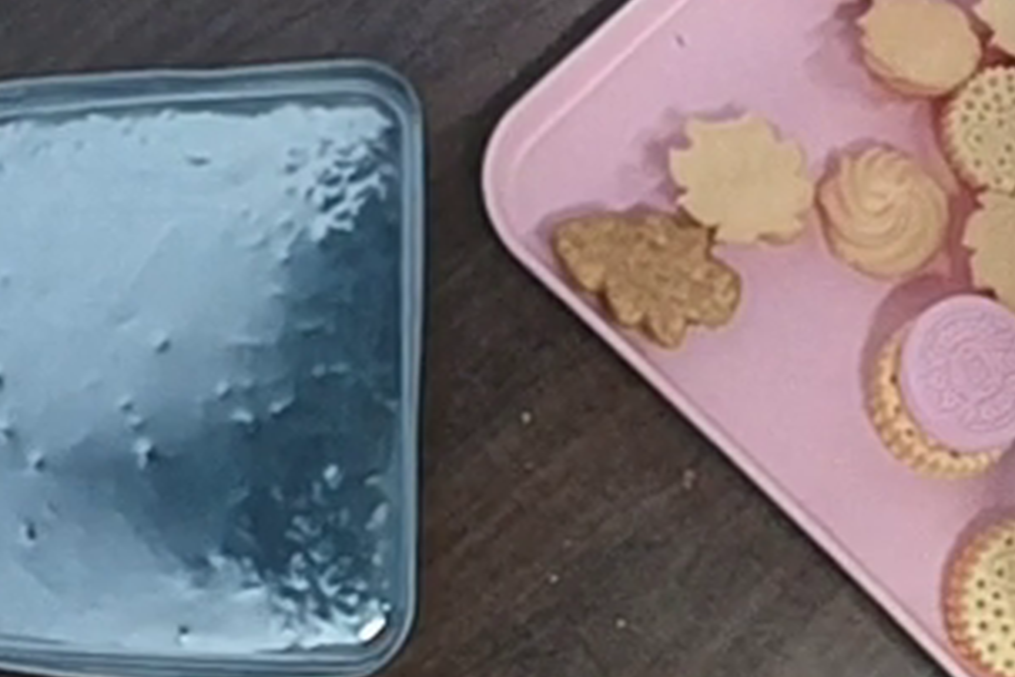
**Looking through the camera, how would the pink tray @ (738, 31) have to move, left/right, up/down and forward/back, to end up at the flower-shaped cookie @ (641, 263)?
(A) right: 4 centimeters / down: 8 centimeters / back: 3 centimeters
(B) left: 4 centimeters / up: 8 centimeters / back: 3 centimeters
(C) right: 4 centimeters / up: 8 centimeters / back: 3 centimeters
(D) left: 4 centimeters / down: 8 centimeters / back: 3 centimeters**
(D)

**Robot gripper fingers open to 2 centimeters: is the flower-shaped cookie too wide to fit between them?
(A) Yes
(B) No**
(A)

